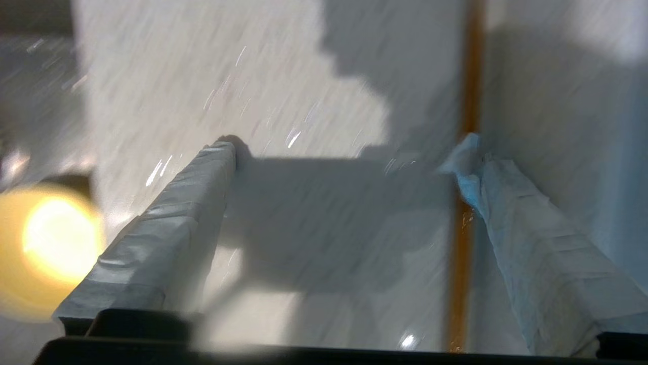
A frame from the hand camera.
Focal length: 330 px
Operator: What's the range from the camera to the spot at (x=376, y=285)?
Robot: 14.7 cm
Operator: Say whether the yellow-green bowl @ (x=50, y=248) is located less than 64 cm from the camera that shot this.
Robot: yes
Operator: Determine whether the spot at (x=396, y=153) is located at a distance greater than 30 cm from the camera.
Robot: no
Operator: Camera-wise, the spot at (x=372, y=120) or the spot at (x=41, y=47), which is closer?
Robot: the spot at (x=372, y=120)
